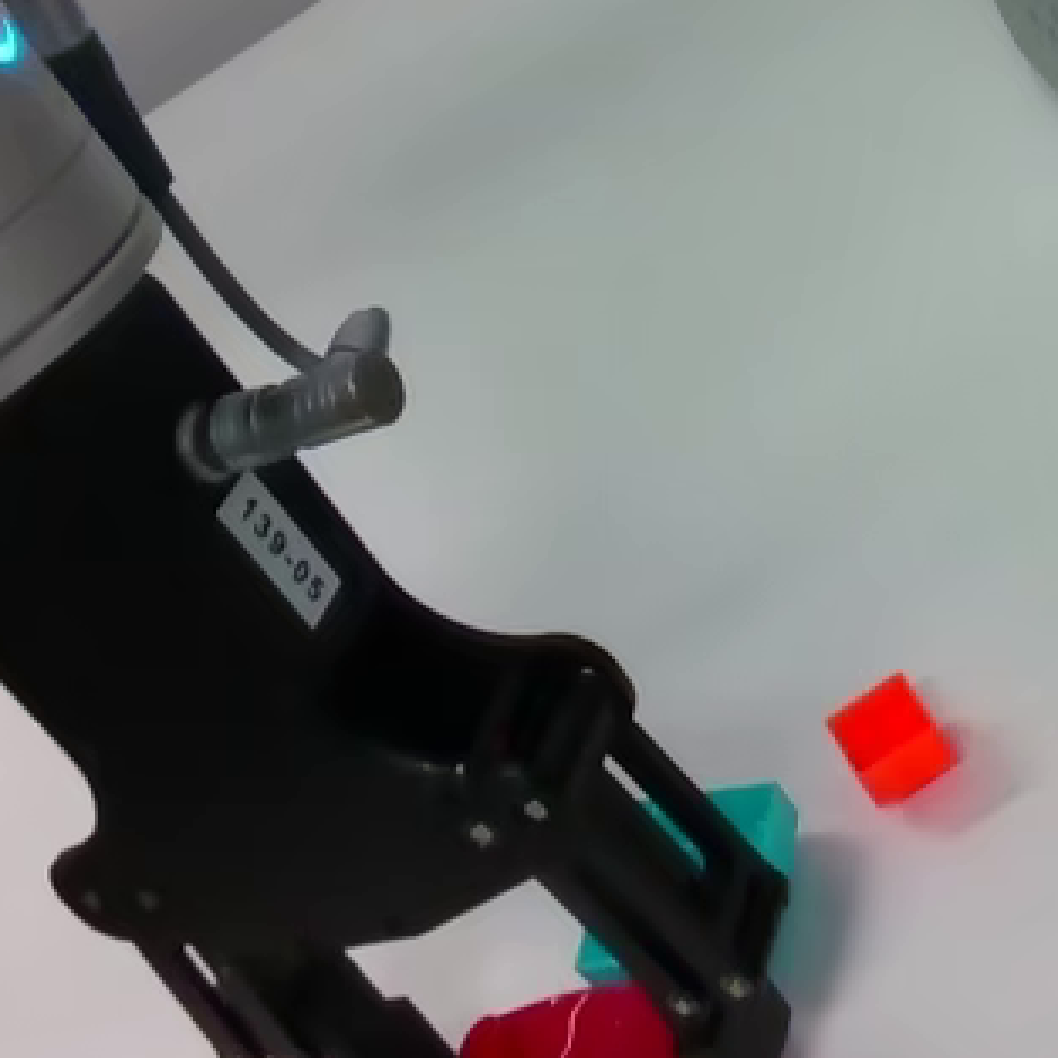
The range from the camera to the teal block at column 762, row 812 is 33 centimeters.
